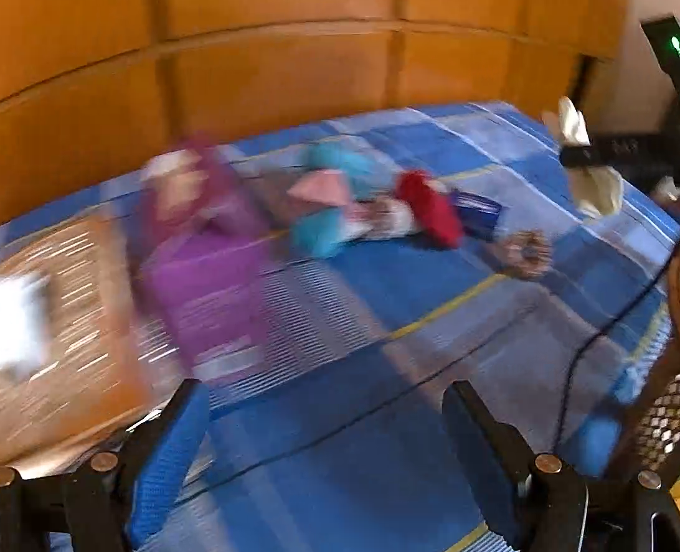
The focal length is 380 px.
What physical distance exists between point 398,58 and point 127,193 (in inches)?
19.38

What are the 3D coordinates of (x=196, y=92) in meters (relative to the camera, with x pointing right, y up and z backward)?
(-0.193, 0.252, -0.453)

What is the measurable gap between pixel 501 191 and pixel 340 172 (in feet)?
0.77

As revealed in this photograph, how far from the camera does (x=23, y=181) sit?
373mm

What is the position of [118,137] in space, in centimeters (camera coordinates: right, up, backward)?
(-29.6, 18.8, -42.9)

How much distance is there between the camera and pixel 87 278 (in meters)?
0.18

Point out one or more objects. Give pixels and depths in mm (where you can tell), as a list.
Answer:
- bedspread (360,469): 216 mm
- white roll (600,195): 285 mm
- small brown ring (522,251)
- rattan basket (672,407)
- pink cloth (323,189): 349 mm
- brown woven basket (74,320): 157 mm

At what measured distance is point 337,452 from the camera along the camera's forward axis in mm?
223

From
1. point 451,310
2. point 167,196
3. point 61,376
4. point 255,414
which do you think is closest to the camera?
point 61,376

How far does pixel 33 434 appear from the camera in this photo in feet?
0.39

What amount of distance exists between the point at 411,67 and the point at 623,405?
0.62 meters

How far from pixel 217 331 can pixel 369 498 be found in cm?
13.6

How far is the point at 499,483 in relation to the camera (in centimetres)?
7.1

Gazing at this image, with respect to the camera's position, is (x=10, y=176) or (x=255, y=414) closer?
(x=255, y=414)

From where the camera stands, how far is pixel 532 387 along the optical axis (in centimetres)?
26.3

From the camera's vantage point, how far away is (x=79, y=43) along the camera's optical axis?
1.031ft

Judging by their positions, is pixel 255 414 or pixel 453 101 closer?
pixel 255 414

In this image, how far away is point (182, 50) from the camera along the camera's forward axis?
0.40 m
